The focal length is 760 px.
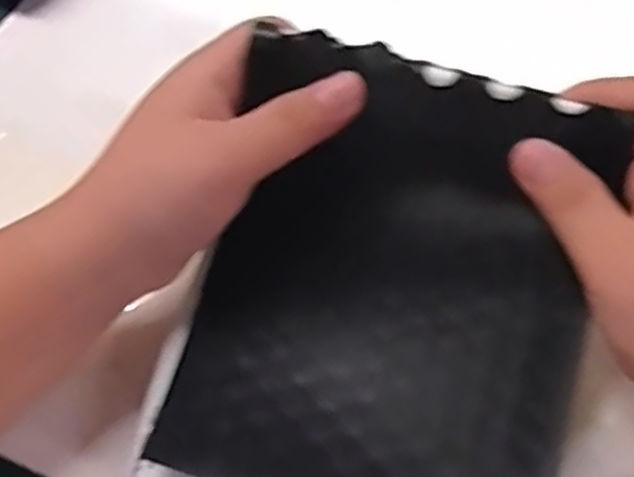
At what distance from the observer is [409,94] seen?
254 millimetres

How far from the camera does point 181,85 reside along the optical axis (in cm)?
26.7

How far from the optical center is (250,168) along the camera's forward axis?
25.9 cm

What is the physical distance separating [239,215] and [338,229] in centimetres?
3.5

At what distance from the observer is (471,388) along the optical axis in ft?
0.83

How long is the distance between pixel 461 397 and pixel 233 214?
0.10 m

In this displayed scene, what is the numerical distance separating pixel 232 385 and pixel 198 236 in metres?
0.05

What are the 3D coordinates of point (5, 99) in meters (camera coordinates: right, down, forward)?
(-0.155, -0.070, 0.390)

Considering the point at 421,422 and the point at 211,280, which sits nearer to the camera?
the point at 421,422

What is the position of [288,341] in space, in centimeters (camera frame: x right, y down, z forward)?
(-1.0, 3.5, 26.6)

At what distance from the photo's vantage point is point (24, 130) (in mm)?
395

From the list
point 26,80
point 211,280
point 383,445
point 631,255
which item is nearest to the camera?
point 631,255

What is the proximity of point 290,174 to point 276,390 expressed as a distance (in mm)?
74

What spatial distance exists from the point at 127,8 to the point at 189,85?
18.2cm

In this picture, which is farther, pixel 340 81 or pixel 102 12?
pixel 102 12

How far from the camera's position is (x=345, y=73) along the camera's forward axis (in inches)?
10.08

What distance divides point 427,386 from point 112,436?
12.7 cm

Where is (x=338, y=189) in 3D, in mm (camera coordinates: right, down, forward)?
(8, -17, 263)

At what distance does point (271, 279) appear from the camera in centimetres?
26.9

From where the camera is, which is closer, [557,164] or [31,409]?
[557,164]

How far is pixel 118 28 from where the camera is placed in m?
0.42

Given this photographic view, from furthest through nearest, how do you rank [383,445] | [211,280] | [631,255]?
[211,280] > [383,445] > [631,255]

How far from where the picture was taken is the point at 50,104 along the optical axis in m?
0.40
